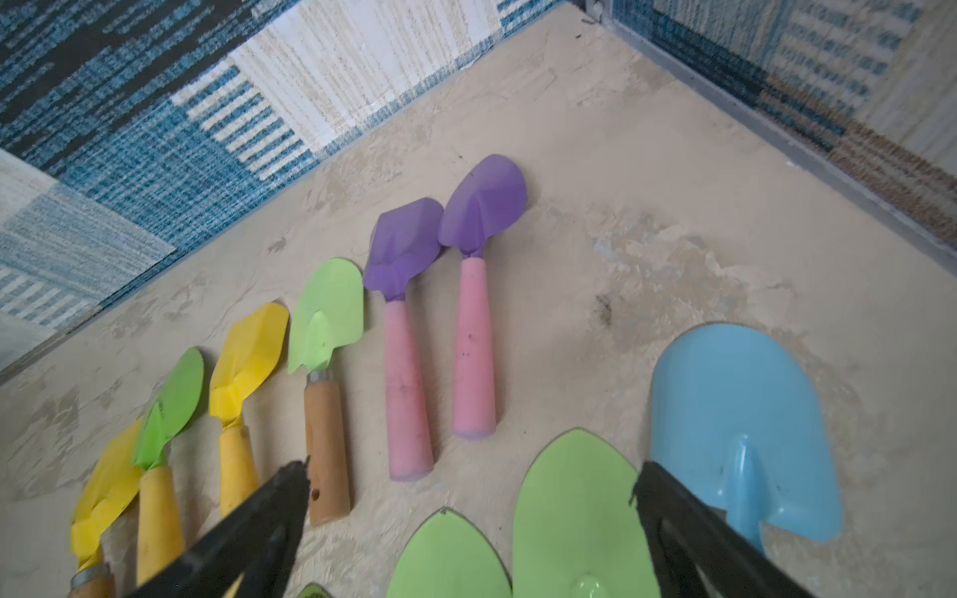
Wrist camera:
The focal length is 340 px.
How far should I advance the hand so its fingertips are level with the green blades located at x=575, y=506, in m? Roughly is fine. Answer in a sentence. To be level with the green blades located at x=575, y=506, the gripper must still advance 0.05m.
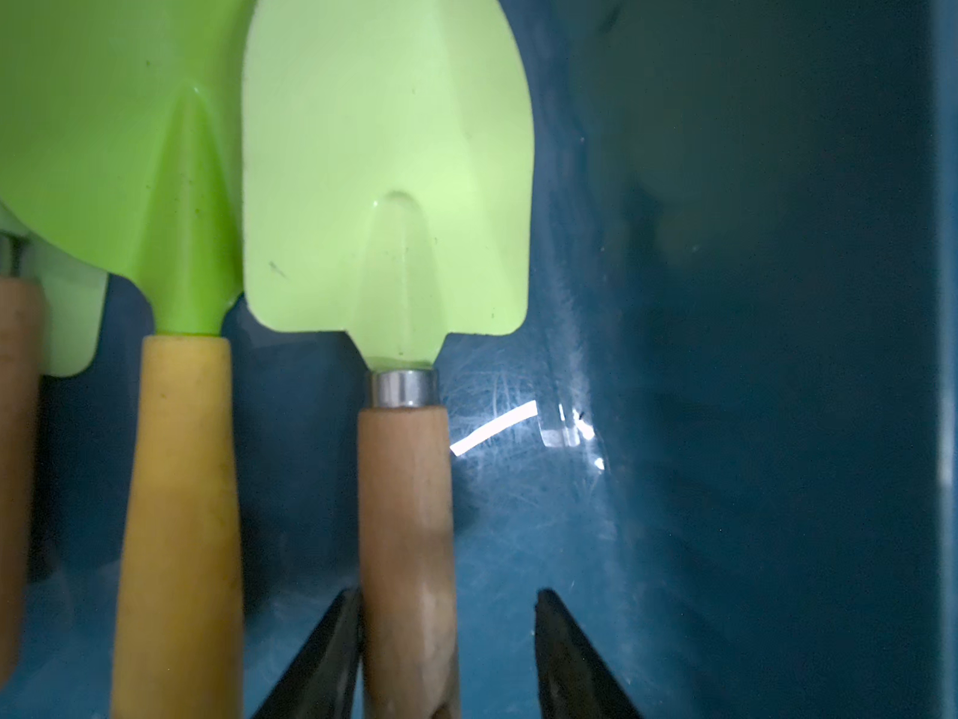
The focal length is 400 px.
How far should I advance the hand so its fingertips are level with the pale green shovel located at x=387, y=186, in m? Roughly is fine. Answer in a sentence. To be level with the pale green shovel located at x=387, y=186, the gripper must still advance 0.04m.
